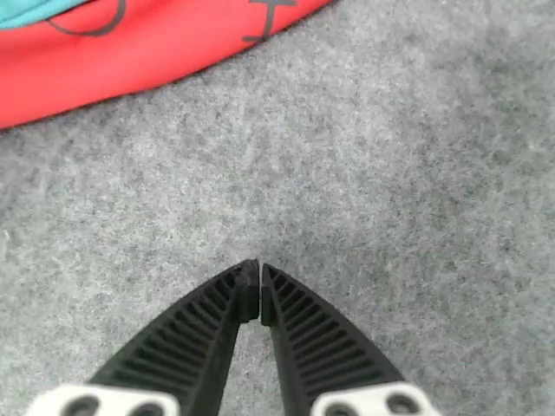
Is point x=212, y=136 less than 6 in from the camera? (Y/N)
N
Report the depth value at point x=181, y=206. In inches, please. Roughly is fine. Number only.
7
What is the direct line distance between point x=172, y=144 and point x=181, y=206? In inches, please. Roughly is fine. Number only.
1
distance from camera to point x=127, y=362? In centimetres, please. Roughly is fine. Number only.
8
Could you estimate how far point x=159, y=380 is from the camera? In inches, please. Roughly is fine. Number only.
3
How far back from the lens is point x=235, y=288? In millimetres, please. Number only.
119
